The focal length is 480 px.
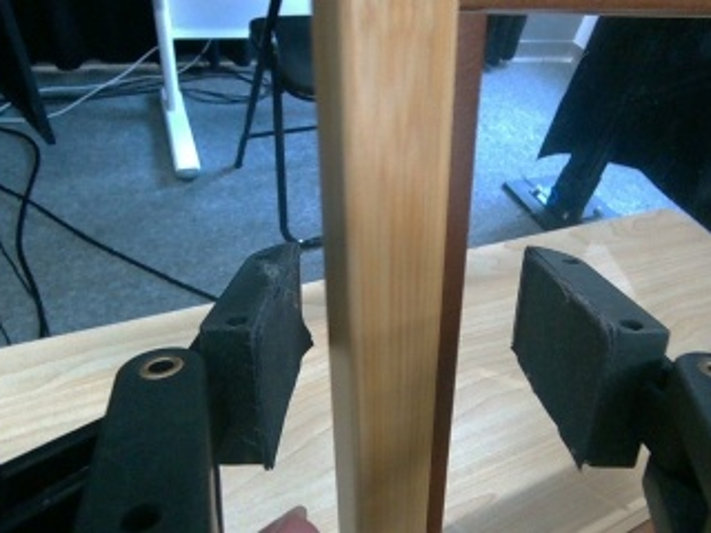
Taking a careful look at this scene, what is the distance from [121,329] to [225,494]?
134mm

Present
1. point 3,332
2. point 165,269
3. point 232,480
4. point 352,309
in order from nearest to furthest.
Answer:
1. point 352,309
2. point 232,480
3. point 3,332
4. point 165,269

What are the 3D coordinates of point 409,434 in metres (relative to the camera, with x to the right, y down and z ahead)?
(0.009, 0.028, 0.080)

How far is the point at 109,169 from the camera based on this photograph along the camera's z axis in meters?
1.358

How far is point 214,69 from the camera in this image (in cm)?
183.4

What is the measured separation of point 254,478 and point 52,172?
1.353 m

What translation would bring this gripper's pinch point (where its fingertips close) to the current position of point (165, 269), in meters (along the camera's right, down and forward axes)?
(-0.460, 0.000, 1.033)

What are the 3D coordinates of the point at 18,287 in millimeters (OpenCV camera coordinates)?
(-731, 46, 1056)

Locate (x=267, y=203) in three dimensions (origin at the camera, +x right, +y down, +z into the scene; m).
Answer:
(-0.244, -0.176, 1.352)

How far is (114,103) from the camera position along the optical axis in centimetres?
159.0

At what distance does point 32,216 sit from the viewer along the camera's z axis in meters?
1.203

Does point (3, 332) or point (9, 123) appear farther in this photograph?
point (9, 123)

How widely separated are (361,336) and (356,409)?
0.51 inches

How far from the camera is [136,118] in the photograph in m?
1.550

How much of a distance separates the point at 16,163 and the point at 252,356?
5.159 feet

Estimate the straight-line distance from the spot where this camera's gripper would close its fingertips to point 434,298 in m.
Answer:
0.042

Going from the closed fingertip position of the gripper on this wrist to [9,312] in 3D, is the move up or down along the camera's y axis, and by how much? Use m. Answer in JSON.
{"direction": "down", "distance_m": 0.088}

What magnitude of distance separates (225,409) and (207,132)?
1609 millimetres

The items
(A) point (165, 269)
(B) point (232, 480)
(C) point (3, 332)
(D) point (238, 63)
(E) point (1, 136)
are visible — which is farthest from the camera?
(D) point (238, 63)

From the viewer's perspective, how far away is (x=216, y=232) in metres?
1.251

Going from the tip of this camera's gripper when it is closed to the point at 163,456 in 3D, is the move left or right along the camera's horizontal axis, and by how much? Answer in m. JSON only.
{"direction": "left", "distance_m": 0.034}

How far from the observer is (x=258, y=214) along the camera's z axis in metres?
1.319

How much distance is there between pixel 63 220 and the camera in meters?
1.205

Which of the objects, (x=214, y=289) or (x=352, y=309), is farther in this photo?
(x=214, y=289)

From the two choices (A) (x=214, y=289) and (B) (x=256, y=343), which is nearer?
(B) (x=256, y=343)

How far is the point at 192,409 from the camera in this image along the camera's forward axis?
61mm

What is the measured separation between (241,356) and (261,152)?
1.514m
